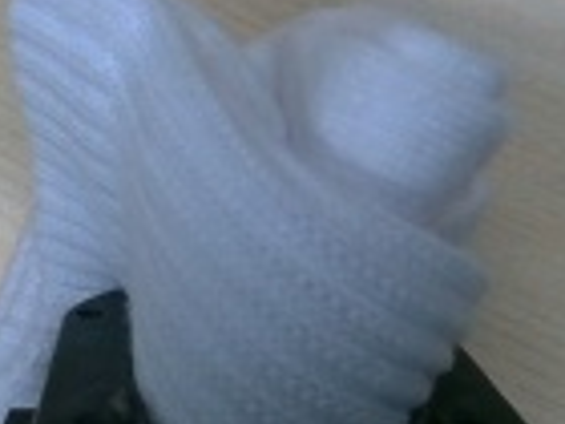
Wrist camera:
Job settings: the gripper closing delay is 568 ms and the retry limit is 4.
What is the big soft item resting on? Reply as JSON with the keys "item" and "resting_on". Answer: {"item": "knitted fabric", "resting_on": "light wood-look surface"}
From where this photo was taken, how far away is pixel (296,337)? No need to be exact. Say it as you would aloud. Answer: Eight centimetres
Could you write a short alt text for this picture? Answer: A blurry close-up of a pale, ribbed knit item bunched up in front of a dark gripper.
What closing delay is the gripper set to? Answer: 568 ms
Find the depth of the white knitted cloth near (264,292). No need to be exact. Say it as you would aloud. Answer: Eight centimetres
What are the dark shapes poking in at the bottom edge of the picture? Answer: Probably the gripper's fingers
